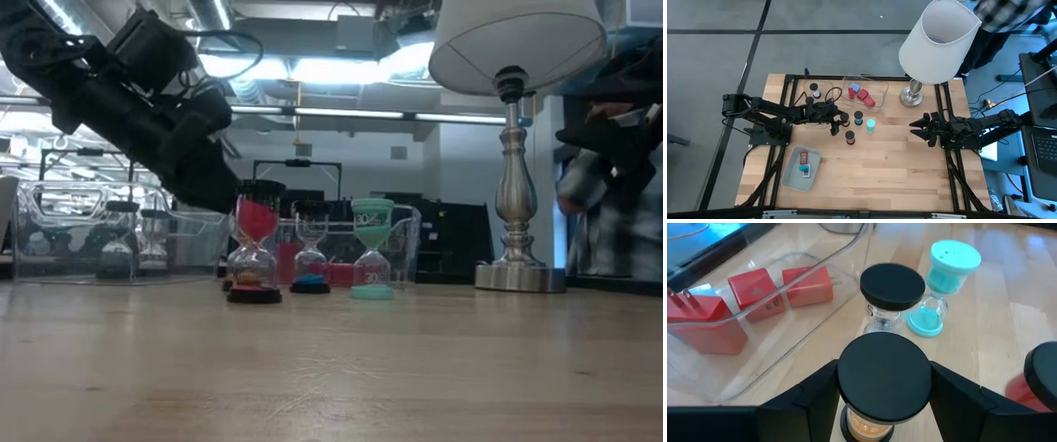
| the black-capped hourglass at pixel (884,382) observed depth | 8.9 cm. |
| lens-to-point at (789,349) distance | 21.4 cm. |
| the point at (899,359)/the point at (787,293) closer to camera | The point at (899,359). |
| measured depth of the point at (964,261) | 16.5 cm. |
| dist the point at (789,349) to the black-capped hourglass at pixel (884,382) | 15.4 cm. |
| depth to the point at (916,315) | 23.5 cm. |
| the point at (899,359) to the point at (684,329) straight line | 18.6 cm. |
